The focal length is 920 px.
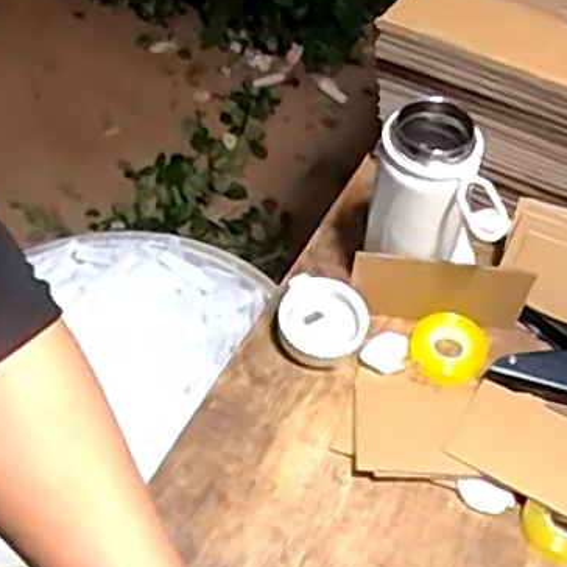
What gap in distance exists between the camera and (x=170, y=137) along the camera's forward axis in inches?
80.59

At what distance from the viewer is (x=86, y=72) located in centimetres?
221.2

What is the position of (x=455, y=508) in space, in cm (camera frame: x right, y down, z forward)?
(12.2, 16.0, 64.9)

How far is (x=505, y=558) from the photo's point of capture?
2.057 feet

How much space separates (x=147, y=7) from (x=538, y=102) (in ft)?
5.904

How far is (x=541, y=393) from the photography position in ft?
2.300

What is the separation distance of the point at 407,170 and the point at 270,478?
9.43 inches

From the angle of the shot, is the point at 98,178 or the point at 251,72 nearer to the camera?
the point at 98,178

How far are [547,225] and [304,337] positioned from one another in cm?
21.5

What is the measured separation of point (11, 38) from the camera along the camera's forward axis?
2.275 meters

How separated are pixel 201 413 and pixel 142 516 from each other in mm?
259

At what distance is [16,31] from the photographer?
2295 millimetres

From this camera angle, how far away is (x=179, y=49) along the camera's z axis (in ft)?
7.525

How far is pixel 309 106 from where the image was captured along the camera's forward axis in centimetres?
215.4

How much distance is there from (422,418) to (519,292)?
0.413 ft

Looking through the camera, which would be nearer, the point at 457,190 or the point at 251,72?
the point at 457,190

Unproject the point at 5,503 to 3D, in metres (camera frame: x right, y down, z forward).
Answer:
(-0.125, 0.099, 0.424)

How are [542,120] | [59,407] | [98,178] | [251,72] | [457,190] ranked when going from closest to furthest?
[59,407] → [457,190] → [542,120] → [98,178] → [251,72]

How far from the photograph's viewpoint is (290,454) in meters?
0.673

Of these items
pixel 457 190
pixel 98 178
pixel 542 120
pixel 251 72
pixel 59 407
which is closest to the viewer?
pixel 59 407

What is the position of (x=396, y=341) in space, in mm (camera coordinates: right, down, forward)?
(90, 47, 732)

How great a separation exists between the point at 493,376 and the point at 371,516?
0.491ft

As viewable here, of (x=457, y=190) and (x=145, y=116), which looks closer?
(x=457, y=190)
